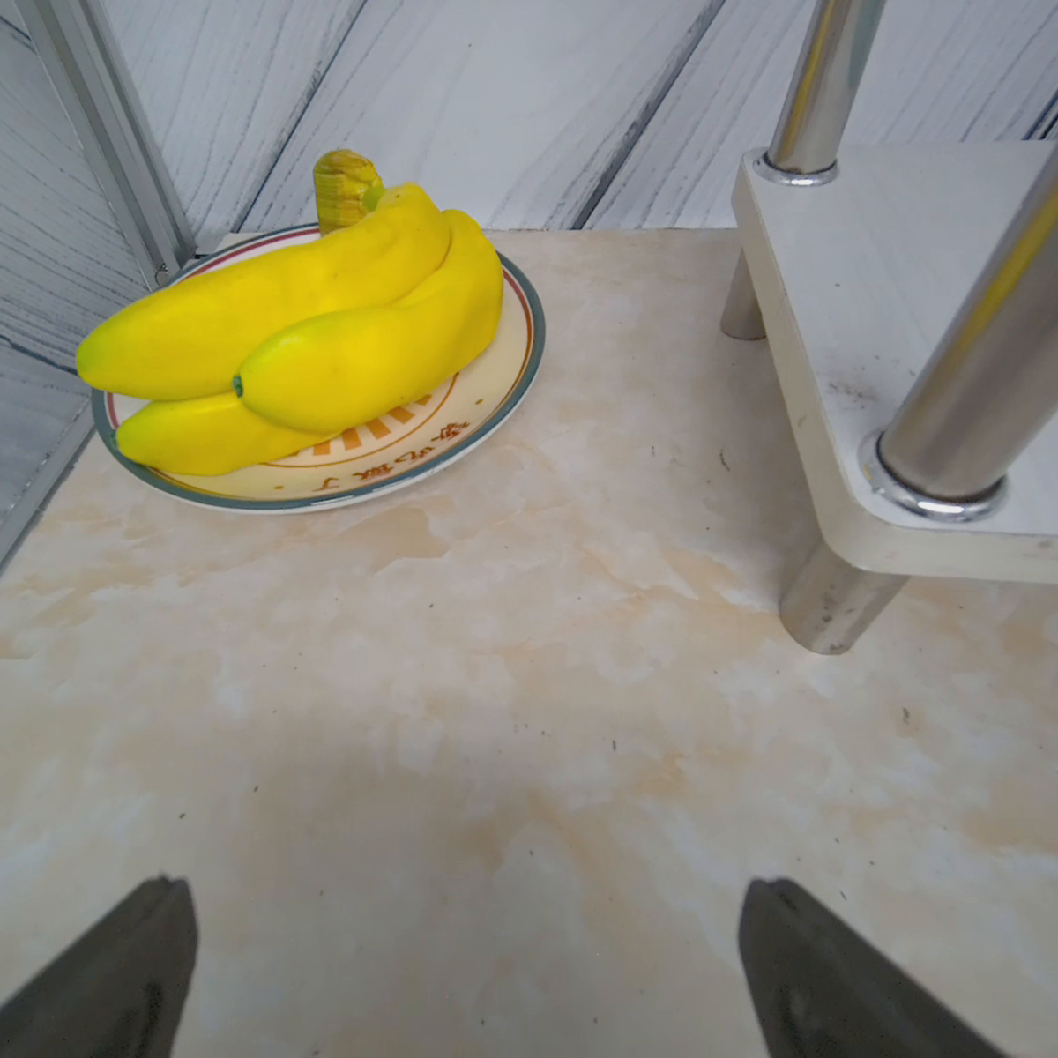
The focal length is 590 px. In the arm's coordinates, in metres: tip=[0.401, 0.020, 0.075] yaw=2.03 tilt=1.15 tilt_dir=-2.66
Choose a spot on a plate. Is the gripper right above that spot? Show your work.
Plate: at (424, 435)
Going straight down, the gripper lands at: (464, 960)
Offset right in the image ≈ -0.012 m
Offset up in the image ≈ 0.168 m
Image right, in the arm's axes = (cos(yaw), sin(yaw)) = (cos(2.03), sin(2.03)) = (-0.443, 0.896)
Image up, in the arm's axes = (-sin(yaw), cos(yaw)) = (-0.896, -0.443)
Move = offset right · image right + offset up · image up = -0.012 · (-0.443, 0.896) + 0.168 · (-0.896, -0.443) = (-0.145, -0.085) m
Goal = tip + move = (0.401, 0.020) + (-0.145, -0.085) = (0.256, -0.065) m
Length of the move = √((-0.145)² + (-0.085)²) = 0.168 m
Lined up (within 0.02 m)? 0.168 ≥ 0.02, so no
